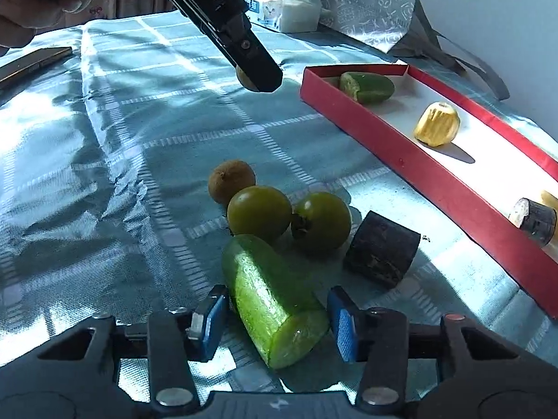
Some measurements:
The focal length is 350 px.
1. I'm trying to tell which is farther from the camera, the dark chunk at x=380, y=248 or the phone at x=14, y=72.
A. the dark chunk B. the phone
B. the phone
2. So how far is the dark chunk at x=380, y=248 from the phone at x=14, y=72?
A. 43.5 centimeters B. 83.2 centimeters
A. 43.5 centimeters
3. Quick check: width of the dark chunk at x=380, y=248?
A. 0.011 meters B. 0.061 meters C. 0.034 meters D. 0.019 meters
C. 0.034 meters
